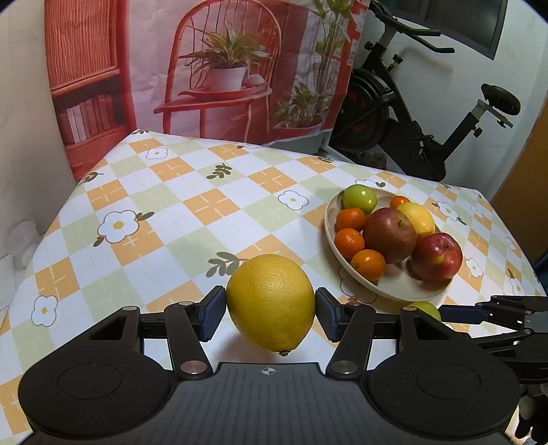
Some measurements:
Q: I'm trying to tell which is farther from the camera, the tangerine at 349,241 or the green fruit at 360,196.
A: the green fruit
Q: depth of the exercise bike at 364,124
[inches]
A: 49.2 inches
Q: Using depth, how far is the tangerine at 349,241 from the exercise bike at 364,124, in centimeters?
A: 121.9 centimeters
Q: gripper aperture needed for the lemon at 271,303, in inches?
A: 2.1 inches
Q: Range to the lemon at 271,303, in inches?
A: 5.1 inches
